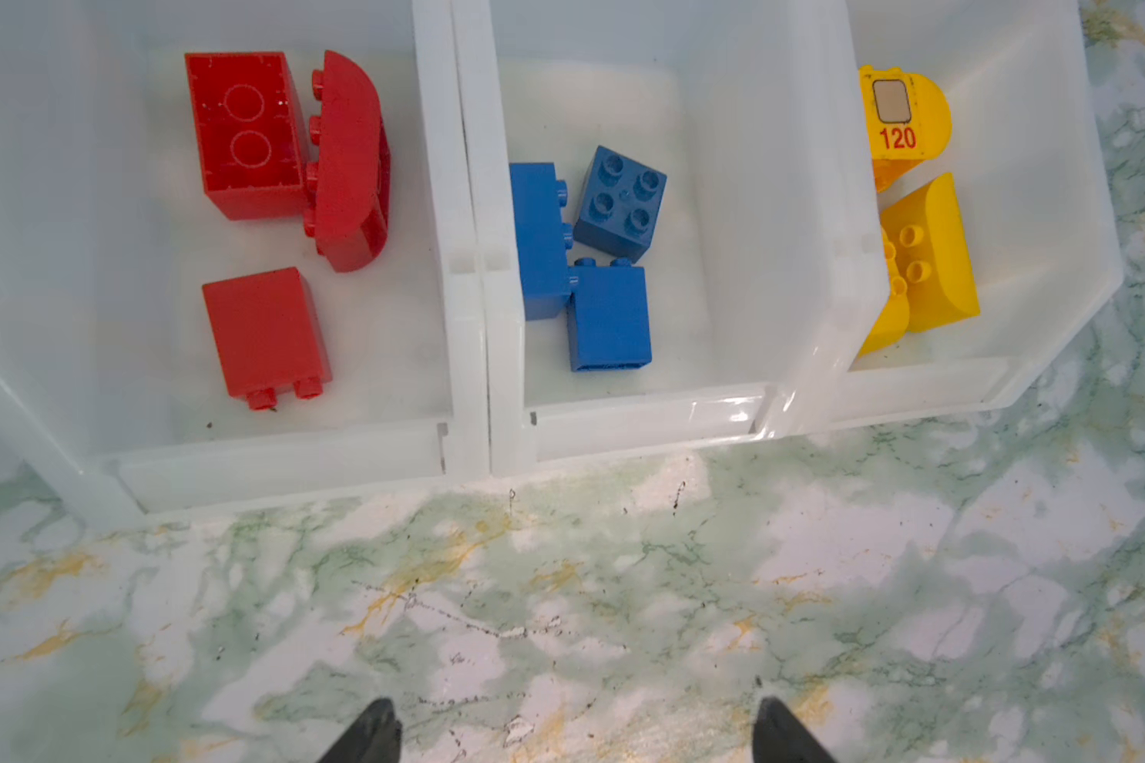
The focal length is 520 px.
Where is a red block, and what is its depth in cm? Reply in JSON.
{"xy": [260, 310], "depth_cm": 18.5}
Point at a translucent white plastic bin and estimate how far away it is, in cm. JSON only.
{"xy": [718, 91], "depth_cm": 21.7}
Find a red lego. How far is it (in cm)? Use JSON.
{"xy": [348, 184], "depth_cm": 18.0}
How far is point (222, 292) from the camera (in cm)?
18.3
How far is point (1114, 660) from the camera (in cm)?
28.0
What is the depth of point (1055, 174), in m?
0.207
